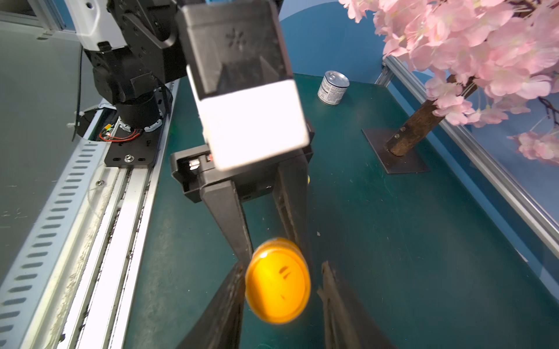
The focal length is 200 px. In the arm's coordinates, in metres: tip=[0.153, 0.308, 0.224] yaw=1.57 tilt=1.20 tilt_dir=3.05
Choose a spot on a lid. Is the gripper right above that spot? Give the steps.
Lid: pixel (277, 289)
Going straight down, the gripper lands at: (238, 321)
Offset right in the picture ≈ -0.001 m
Offset up in the picture ≈ -0.005 m, ignoring height (the point only appears above the landing spot because of the viewpoint)
Picture right, in the arm's axes = (cos(yaw), sin(yaw)) = (cos(1.57), sin(1.57)) = (0.001, 1.000)
Picture up, in the arm's axes = (-sin(yaw), cos(yaw)) = (-1.000, 0.001)
Move = offset right × picture right + offset up × picture up = -0.001 × (0.001, 1.000) + (-0.005) × (-1.000, 0.001) = (0.005, -0.001) m
New position = tip + move = (0.153, 0.308) + (0.005, -0.001) = (0.158, 0.307) m
Length of the move = √(0.005² + (-0.001)²) = 0.005 m
Lined up (within 0.02 m)? 0.005 < 0.02, so yes
